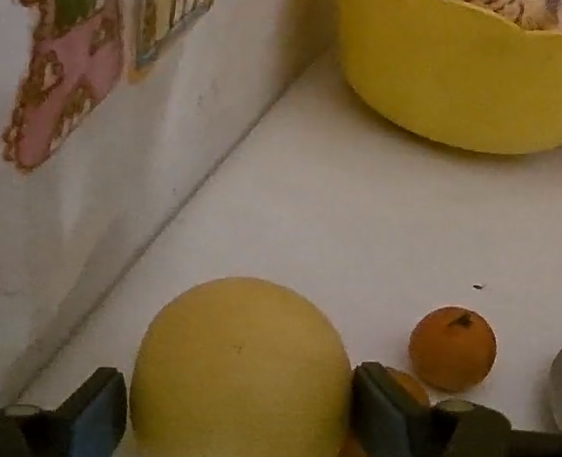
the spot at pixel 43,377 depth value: 7.2 inches.
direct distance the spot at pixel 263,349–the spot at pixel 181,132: 4.8 inches.
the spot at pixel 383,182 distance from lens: 12.5 inches.
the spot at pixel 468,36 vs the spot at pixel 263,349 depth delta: 5.7 inches.
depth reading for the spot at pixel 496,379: 8.5 inches.
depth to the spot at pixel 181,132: 9.4 inches.
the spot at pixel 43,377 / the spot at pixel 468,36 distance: 9.1 inches.
